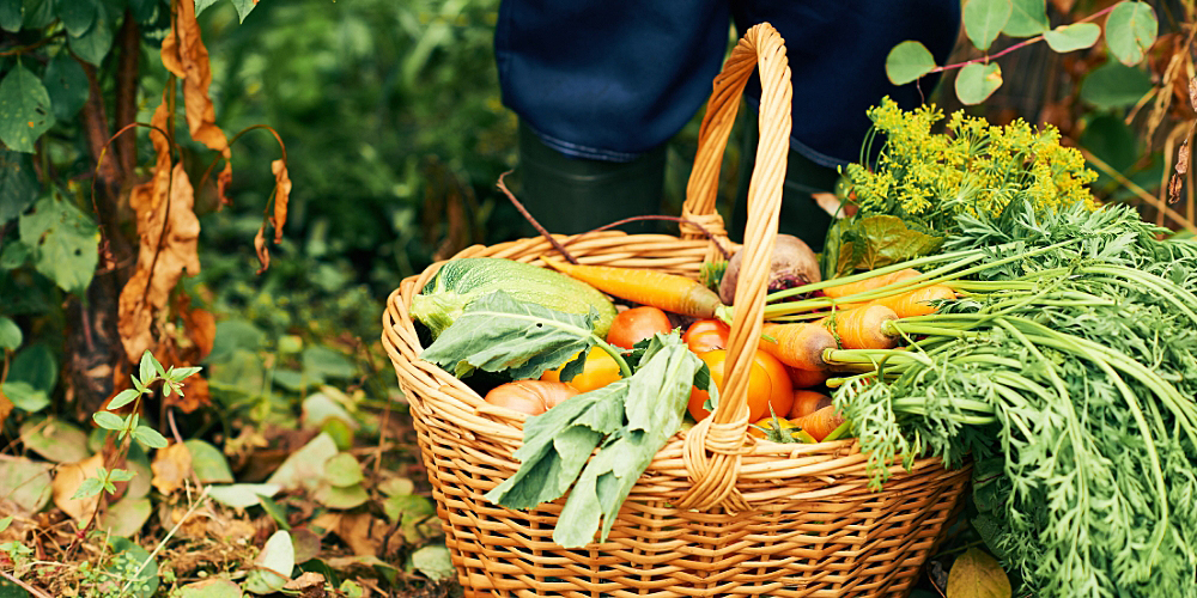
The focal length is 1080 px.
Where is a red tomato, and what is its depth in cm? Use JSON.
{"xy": [758, 385], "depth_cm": 77.9}
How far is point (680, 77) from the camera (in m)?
0.94
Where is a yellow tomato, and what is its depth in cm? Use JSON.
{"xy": [590, 372], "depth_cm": 80.7}
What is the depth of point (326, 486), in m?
0.95
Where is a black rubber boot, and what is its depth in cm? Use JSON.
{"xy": [587, 188], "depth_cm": 97.4}
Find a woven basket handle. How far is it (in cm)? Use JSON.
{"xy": [758, 249], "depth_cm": 67.2}
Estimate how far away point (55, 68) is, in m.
0.86
